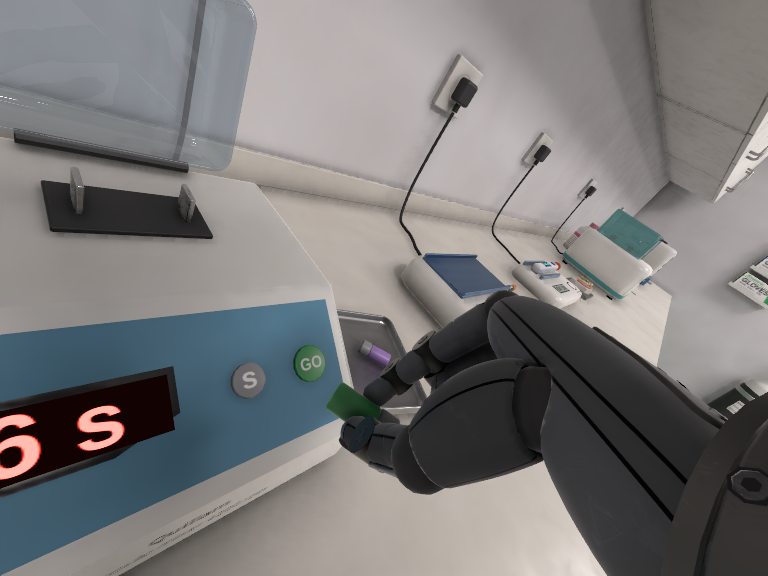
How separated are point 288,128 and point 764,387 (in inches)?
125.26

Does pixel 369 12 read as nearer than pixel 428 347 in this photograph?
No

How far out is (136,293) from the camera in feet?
0.487

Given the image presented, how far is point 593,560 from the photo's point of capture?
29.1 cm

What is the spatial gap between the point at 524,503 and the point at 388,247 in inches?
15.81

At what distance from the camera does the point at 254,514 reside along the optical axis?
0.637 ft

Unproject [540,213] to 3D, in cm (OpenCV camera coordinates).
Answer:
(63.8, -30.4, 135.6)

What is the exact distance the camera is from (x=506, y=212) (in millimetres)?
1149

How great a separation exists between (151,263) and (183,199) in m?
0.050

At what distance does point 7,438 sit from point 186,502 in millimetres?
66

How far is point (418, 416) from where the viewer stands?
9.1cm

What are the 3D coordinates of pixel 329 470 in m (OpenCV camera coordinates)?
(-0.039, 0.129, 0.235)

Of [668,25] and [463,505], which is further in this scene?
[668,25]

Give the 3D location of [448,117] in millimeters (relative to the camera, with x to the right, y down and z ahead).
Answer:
(128, -338, 659)

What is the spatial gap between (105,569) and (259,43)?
1.560 feet

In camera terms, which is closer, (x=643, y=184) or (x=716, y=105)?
(x=716, y=105)

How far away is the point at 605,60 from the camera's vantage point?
84.6 cm

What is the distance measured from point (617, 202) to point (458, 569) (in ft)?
7.733

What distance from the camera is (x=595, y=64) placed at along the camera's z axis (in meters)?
0.833

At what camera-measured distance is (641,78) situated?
1037mm

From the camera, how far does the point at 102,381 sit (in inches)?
5.16

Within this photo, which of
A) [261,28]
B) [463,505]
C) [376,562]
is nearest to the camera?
[376,562]

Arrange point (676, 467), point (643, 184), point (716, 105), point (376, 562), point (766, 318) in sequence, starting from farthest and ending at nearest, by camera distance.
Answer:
1. point (766, 318)
2. point (643, 184)
3. point (716, 105)
4. point (376, 562)
5. point (676, 467)
